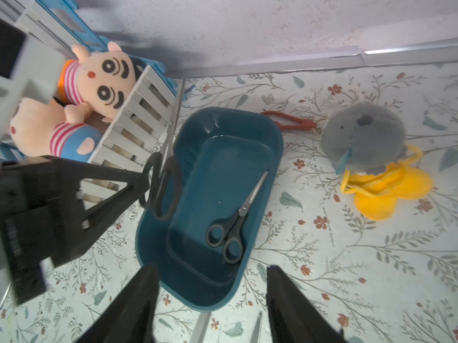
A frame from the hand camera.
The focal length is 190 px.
If the grey plush toy is struck on the side facing away from the dark blue scissors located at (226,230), which way does it get knocked from the camera's view, right or left?
left

Would the dark blue scissors have to shift right in the image to move horizontally toward the grey plush toy?
yes

If the dark blue scissors were perfectly sharp in this shot, would any blur on the grey plush toy come from it being behind the focus or in front of the focus?
in front of the focus

A time-of-flight sensor at the camera times light round trips. Which gives the shorter round trip: the grey plush toy or the dark blue scissors?
the grey plush toy

